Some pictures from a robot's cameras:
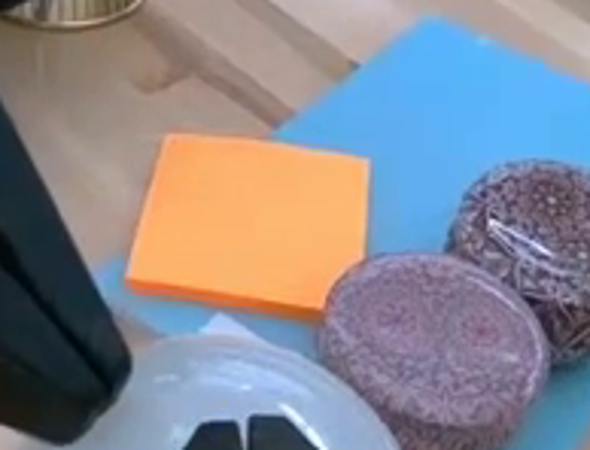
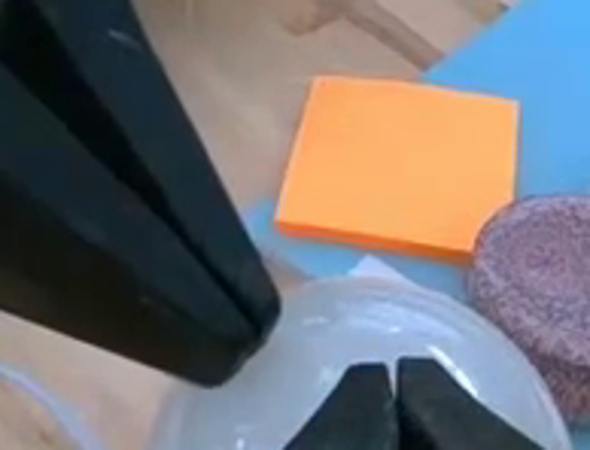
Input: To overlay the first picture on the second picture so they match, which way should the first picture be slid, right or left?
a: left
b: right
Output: b
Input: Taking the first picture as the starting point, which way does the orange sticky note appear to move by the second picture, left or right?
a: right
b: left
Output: a
